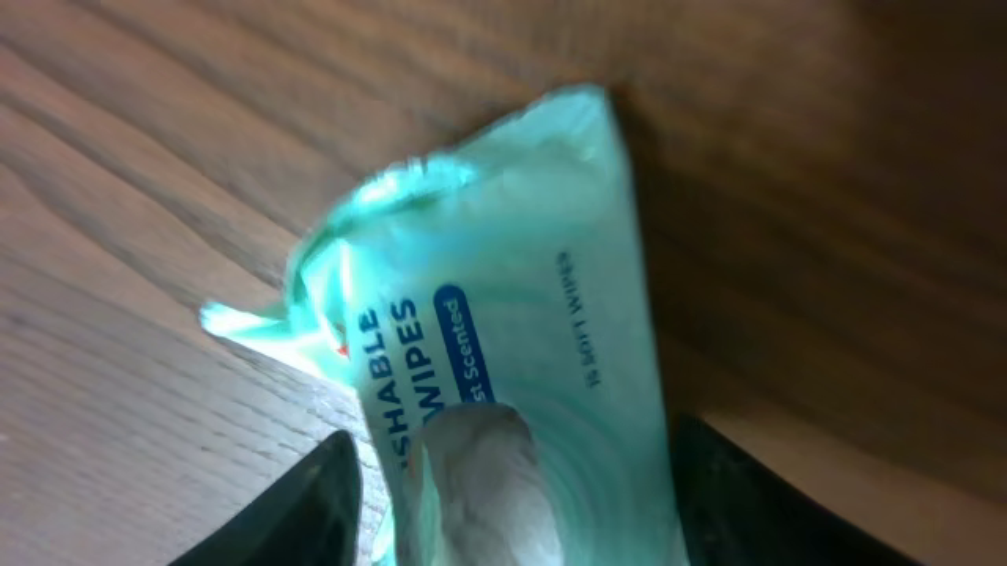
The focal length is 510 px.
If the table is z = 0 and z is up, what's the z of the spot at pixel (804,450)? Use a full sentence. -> Relative to the table, the height of the spot at pixel (804,450) is 0.0 cm.
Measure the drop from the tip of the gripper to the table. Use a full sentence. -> The fingertips are 1.7 cm off the table.
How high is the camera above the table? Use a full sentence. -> The camera is 10.1 cm above the table.
